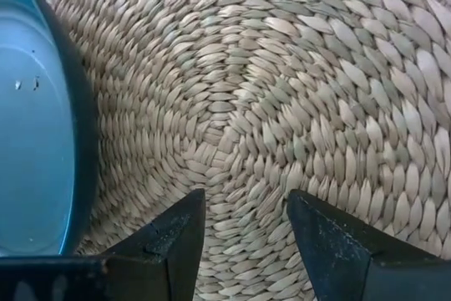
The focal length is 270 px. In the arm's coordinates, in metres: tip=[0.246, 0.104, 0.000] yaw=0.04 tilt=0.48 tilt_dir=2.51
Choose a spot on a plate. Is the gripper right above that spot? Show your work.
Plate: at (5, 125)
Going straight down, the gripper lands at: (259, 193)
Offset right in the image ≈ -0.175 m
Offset up in the image ≈ 0.034 m
Image right, in the arm's axes = (cos(yaw), sin(yaw)) = (cos(0.04), sin(0.04)) = (0.999, 0.040)
Image up, in the arm's axes = (-sin(yaw), cos(yaw)) = (-0.040, 0.999)
Move = offset right * image right + offset up * image up = -0.175 * (0.999, 0.040) + 0.034 * (-0.040, 0.999) = (-0.176, 0.027) m
Goal = tip + move = (0.246, 0.104) + (-0.176, 0.027) = (0.070, 0.131) m
Length of the move = sqrt((-0.176)^2 + 0.027^2) = 0.178 m
Lined up (within 0.02 m)? 0.178 >= 0.02, so no
